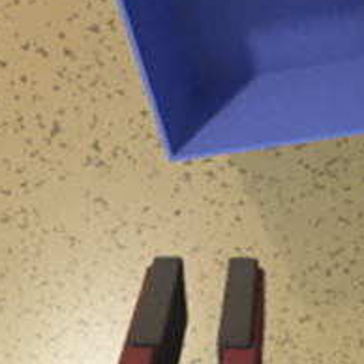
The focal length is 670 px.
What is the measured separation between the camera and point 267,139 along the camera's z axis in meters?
0.319

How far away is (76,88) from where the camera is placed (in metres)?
0.410

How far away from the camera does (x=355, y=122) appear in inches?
12.20

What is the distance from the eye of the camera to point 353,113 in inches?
12.50
